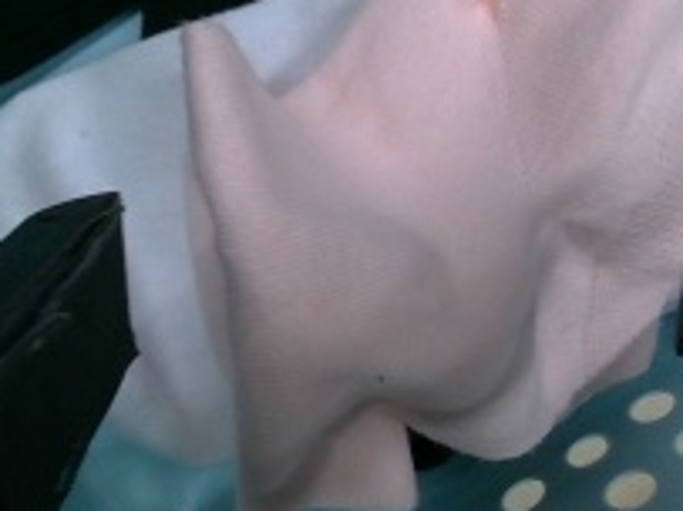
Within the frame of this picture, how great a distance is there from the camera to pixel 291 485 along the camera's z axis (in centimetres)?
12.0

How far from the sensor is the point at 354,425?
11.9 centimetres

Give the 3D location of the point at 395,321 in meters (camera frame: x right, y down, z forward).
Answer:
(0.007, 0.009, 0.101)

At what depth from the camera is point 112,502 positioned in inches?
6.05

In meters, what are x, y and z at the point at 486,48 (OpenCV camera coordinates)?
(0.024, -0.034, 0.118)

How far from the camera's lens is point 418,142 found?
116 mm

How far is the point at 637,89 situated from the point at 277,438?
0.077m

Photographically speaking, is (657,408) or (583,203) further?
(657,408)

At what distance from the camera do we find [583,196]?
117mm

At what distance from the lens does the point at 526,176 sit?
0.379 feet

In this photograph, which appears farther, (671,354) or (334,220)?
(671,354)

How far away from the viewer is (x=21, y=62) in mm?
139

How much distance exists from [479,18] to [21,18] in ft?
0.285

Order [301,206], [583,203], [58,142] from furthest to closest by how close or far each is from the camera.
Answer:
[58,142]
[583,203]
[301,206]

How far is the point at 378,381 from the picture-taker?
105 millimetres

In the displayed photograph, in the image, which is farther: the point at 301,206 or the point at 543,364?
the point at 543,364

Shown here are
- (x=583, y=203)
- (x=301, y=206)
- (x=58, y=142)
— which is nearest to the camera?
(x=301, y=206)

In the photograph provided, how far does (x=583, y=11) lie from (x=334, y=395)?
71mm

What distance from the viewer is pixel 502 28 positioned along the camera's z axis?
11.8 cm

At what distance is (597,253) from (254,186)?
0.061 m

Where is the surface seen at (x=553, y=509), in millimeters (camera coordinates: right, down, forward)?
(38, 45, 135)

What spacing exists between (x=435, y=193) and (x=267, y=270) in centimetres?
3.2

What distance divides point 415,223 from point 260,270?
0.027 metres
